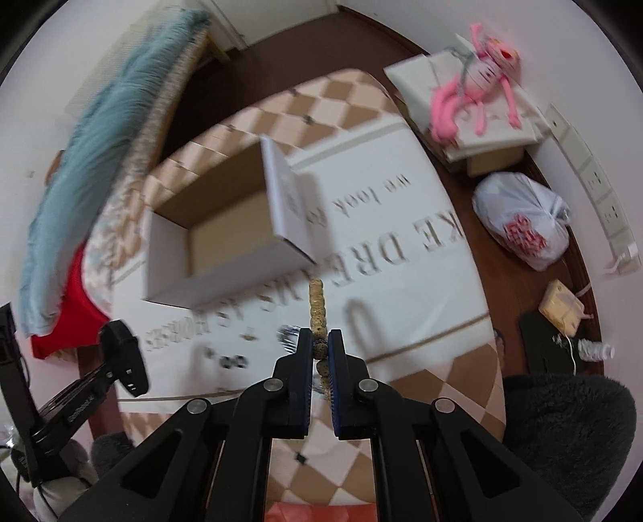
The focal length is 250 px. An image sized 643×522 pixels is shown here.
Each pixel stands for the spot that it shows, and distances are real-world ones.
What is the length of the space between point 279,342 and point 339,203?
15.2 cm

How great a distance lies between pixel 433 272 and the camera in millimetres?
202

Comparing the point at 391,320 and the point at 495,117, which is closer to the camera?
the point at 391,320

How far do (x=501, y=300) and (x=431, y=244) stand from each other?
1.714 feet

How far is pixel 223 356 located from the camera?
0.820 ft

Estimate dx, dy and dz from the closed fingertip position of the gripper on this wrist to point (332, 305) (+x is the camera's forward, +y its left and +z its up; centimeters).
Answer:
(9.6, -1.1, 0.7)

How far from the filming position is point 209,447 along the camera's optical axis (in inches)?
2.04

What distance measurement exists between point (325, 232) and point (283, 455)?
23.6cm

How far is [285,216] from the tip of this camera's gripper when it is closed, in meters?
0.106

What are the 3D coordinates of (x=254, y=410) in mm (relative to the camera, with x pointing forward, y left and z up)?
(64, 19, -41)

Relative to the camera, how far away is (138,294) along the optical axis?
32.9 centimetres

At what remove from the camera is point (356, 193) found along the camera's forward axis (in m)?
0.244

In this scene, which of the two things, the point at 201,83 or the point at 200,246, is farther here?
the point at 201,83

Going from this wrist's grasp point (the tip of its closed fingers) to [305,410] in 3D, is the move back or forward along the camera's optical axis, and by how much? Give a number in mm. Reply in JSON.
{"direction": "back", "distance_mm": 60}

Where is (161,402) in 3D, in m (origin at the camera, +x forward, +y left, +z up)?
(0.268, 0.227, -0.186)

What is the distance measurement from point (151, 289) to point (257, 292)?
0.123 m

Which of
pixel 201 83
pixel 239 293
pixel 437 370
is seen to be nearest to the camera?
pixel 437 370

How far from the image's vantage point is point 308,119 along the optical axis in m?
0.292

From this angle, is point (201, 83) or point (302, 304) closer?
point (302, 304)

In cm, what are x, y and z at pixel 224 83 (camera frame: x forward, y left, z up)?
(126.4, 66.3, 132.8)

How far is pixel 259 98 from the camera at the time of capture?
1.061m

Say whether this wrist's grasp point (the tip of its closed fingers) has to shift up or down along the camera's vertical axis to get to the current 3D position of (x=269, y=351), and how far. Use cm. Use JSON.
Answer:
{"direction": "down", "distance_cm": 4.1}

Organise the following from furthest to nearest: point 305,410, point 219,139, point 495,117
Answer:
point 495,117 > point 219,139 > point 305,410

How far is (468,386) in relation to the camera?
0.556 feet

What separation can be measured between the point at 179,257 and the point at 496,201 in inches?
26.75

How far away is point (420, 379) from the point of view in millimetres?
185

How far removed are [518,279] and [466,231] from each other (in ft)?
0.692
